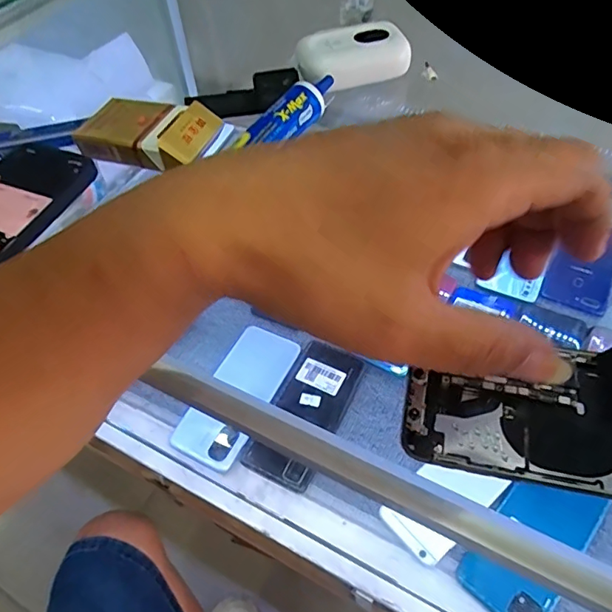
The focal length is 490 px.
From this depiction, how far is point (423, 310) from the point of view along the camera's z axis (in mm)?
151

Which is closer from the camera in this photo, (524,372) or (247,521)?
(524,372)

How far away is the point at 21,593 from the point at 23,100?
983mm

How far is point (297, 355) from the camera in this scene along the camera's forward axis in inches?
22.27

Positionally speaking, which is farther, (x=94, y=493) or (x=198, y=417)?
(x=94, y=493)

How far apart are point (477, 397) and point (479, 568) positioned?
27.3cm

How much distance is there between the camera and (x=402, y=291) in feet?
0.49

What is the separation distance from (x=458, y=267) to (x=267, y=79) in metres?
0.35

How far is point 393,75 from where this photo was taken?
1.315 feet

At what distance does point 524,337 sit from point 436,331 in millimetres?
32

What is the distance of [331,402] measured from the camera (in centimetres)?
52.6

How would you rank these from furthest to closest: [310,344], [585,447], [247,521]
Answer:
[310,344]
[247,521]
[585,447]

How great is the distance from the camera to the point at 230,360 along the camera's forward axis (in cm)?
57.4

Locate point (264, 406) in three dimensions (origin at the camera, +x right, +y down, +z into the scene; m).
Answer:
(-0.021, 0.051, 0.246)

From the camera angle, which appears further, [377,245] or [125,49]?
[125,49]

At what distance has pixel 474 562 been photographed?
0.43m

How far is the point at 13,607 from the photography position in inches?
40.25

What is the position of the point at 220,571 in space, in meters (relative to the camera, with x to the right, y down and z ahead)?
(-0.186, 0.578, 1.069)

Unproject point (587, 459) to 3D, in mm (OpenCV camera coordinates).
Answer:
(125, 68, 218)

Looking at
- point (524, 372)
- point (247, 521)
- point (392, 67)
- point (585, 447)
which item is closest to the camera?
point (524, 372)

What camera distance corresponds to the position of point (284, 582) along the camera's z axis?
103.5 centimetres

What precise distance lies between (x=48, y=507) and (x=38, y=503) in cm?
2.4
